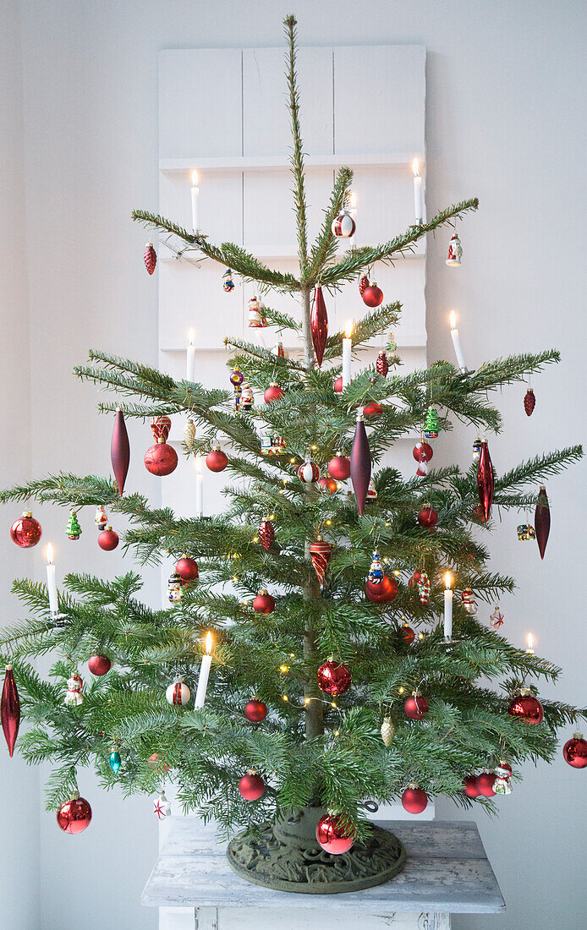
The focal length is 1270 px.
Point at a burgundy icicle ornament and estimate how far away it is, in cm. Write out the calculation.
Pixel: (360, 462)
Edge pixels: (360, 407), (361, 515)
Apparent size = √((361 - 360)² + (515 - 407)²) = 108 px
Actual size ≈ 15.0 cm
Distance = focal length × actual size / apparent size = 1270 × 15.0 / 108 = 176.4 cm
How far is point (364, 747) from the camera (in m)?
1.890
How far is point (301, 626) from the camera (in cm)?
209.2
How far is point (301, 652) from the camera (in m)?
2.063
